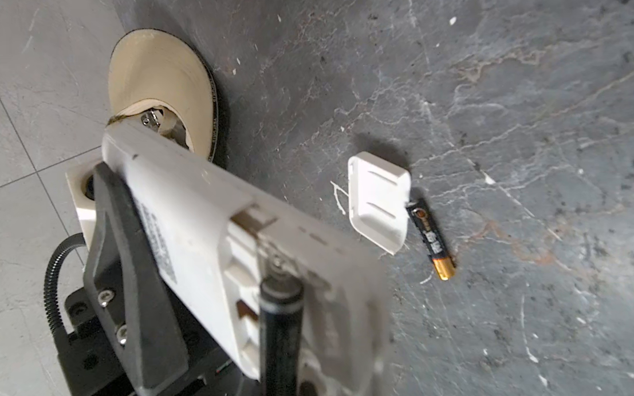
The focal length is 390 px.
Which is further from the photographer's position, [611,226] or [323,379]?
[611,226]

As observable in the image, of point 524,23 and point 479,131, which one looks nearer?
point 524,23

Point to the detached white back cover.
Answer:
(377,210)

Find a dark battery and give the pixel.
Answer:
(282, 340)

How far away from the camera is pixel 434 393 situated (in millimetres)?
298

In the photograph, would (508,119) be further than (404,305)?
No

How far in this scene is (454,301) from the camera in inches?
9.45

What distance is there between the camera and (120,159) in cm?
12.6

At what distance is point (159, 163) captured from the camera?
114 millimetres

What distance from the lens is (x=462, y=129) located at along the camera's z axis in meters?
0.18

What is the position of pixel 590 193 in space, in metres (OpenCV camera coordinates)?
(0.103, -0.002, 0.157)

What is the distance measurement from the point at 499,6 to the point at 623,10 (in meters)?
0.04

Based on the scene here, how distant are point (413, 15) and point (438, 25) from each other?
0.045 feet

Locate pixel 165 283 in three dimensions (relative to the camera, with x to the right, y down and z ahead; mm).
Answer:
(-58, 30, 142)

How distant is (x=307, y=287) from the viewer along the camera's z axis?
7.7 cm

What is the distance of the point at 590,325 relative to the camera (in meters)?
0.18

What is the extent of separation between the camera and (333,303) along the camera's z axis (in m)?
0.07

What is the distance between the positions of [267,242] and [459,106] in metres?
0.13

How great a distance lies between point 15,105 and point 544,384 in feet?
2.13
